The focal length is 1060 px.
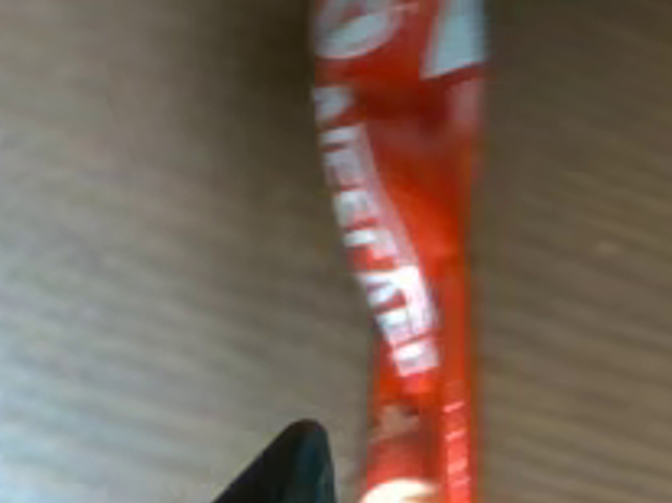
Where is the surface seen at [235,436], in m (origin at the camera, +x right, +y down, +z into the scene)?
(-0.015, 0.029, 0.176)

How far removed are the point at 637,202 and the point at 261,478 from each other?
0.117 m

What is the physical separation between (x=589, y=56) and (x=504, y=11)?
0.69 inches

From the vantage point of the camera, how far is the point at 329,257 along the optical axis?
17.4 centimetres

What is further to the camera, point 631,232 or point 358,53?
point 631,232

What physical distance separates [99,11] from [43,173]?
0.083 feet

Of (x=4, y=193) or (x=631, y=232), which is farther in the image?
(x=631, y=232)

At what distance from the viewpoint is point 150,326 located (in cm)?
17.1

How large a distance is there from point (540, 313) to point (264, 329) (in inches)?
1.86

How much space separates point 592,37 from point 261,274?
69 mm

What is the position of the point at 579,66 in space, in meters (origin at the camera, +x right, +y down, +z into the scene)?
(0.042, -0.032, 0.177)

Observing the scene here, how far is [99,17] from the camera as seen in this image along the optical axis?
0.529ft

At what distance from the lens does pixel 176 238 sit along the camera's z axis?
16.9 cm

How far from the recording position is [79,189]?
16.5 cm

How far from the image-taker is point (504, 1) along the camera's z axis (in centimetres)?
17.2

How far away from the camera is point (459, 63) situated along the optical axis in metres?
0.154

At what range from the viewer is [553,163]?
0.586ft

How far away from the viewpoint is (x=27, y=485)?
0.172 meters

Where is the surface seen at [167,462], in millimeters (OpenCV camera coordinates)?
(-25, 32, 175)

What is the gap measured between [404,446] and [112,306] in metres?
0.049

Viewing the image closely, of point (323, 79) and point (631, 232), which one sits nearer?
point (323, 79)
